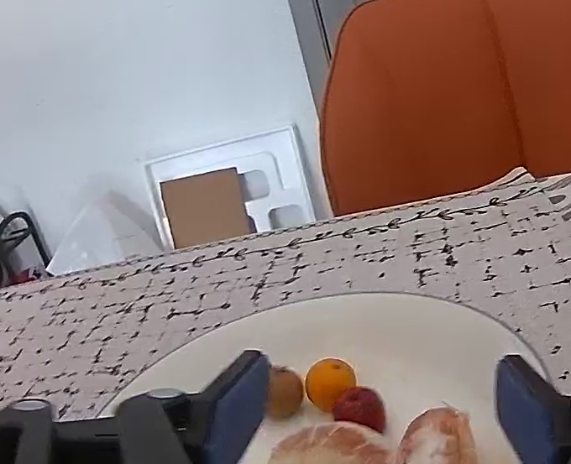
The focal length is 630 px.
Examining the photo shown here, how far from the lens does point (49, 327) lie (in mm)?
483

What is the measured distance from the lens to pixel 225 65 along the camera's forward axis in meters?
1.696

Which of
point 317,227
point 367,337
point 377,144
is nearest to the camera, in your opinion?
point 367,337

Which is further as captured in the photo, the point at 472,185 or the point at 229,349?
the point at 472,185

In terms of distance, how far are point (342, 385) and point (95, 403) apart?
164 mm

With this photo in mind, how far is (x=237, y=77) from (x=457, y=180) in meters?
1.110

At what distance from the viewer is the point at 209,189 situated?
1.787m

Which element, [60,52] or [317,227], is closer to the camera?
[317,227]

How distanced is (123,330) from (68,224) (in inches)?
64.95

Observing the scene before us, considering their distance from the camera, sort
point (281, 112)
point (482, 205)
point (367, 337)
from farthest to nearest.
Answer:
point (281, 112)
point (482, 205)
point (367, 337)

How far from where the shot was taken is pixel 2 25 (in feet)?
5.724

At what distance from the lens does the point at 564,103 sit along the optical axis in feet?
2.295

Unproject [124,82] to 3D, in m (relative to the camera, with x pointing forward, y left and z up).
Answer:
(1.763, 0.478, 0.429)

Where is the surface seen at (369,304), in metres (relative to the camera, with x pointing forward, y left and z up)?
(0.313, -0.042, -0.037)

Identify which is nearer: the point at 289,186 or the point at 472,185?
the point at 472,185

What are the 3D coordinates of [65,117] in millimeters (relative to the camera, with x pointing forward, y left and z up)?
(1835, 688, 343)

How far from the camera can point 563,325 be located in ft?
0.991

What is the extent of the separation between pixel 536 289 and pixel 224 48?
1.478 meters

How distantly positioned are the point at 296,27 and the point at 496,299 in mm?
1408

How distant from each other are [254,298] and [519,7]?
1.745 ft

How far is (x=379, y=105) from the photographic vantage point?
2.263 ft

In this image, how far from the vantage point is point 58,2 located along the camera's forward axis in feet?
5.547

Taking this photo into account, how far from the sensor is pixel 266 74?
1.687 meters
